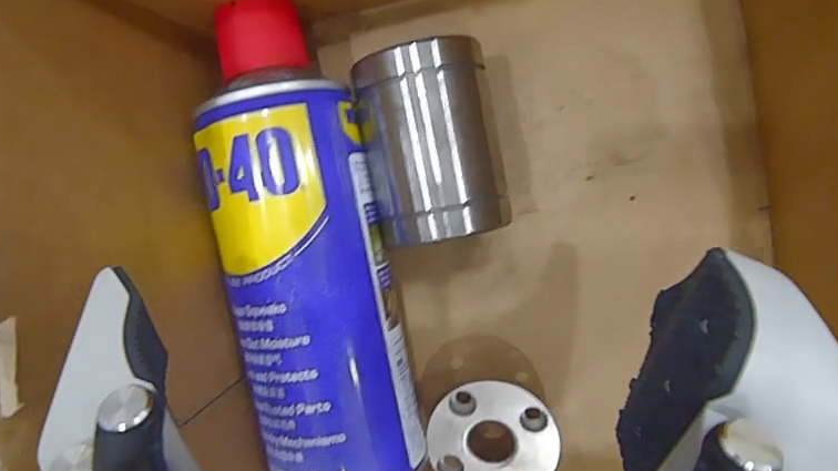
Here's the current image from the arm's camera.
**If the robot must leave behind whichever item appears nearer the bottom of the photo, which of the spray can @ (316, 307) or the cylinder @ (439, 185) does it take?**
The cylinder

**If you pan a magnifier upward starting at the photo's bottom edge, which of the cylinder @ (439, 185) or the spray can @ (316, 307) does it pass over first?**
The spray can

